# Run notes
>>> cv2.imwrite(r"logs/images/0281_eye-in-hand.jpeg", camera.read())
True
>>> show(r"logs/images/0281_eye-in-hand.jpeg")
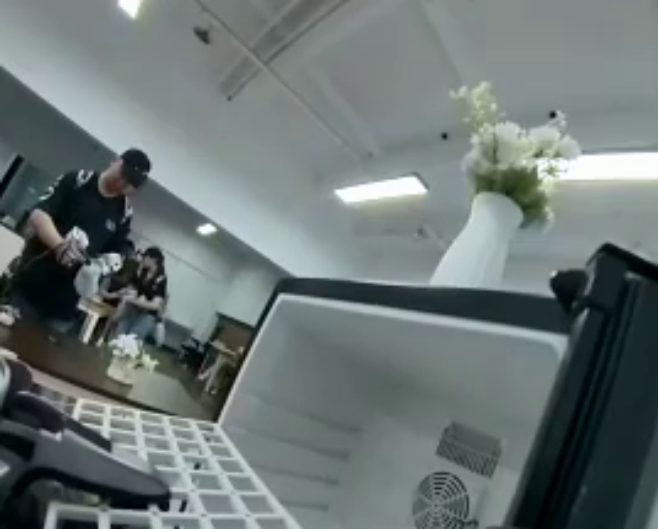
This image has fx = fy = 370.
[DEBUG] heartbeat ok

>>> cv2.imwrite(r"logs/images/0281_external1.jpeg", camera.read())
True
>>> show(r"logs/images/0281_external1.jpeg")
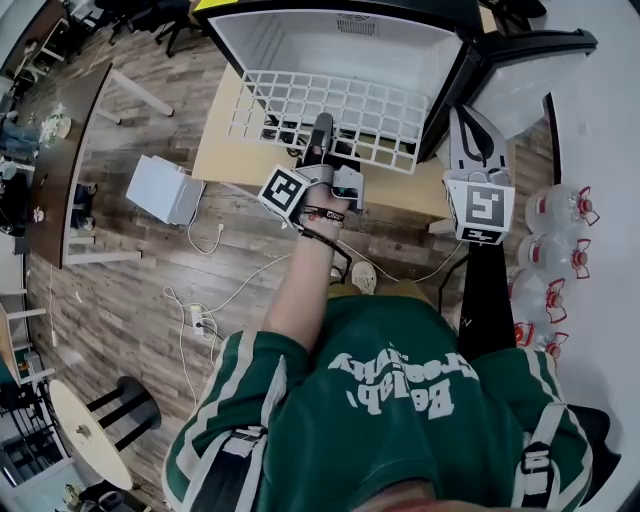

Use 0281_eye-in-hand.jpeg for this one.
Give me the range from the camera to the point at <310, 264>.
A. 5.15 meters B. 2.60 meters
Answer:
A. 5.15 meters
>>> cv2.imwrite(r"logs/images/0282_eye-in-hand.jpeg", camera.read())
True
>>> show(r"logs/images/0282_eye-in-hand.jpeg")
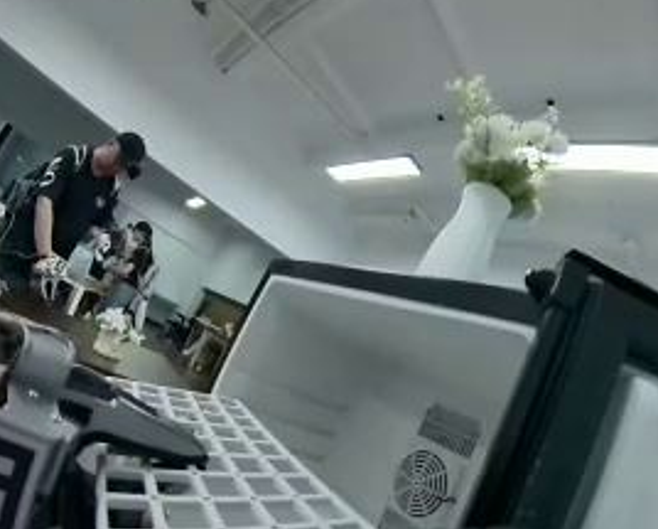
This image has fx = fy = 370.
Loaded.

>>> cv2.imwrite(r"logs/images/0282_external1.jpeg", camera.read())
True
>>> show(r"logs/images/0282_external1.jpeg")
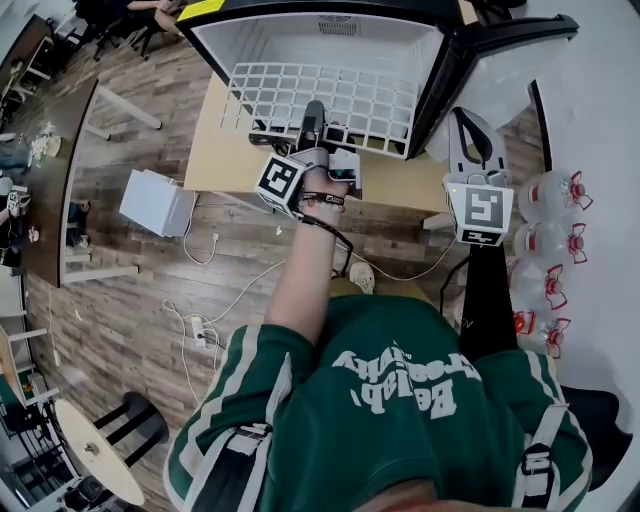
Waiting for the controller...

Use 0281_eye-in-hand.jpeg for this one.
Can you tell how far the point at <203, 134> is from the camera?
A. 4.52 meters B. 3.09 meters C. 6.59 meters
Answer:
A. 4.52 meters
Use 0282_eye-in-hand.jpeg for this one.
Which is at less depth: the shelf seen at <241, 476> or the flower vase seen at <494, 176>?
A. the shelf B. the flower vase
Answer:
A. the shelf
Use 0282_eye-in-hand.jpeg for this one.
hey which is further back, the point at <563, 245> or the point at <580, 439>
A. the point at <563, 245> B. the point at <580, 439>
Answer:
A. the point at <563, 245>
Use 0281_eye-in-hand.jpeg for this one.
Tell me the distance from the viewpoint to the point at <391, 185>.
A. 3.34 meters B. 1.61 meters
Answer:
A. 3.34 meters
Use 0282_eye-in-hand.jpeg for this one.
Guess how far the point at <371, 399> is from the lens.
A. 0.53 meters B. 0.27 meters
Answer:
A. 0.53 meters
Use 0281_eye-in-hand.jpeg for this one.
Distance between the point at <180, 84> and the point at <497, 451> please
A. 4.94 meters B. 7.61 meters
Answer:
A. 4.94 meters
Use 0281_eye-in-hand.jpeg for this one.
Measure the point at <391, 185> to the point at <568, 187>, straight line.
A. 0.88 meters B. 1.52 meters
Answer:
B. 1.52 meters
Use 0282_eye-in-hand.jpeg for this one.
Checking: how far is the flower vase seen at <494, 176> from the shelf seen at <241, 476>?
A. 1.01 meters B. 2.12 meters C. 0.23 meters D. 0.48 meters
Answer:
D. 0.48 meters
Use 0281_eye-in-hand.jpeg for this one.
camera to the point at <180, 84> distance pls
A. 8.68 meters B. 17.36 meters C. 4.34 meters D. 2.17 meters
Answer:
C. 4.34 meters
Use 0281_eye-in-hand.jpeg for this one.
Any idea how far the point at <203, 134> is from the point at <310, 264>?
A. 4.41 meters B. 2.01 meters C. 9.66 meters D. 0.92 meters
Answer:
B. 2.01 meters
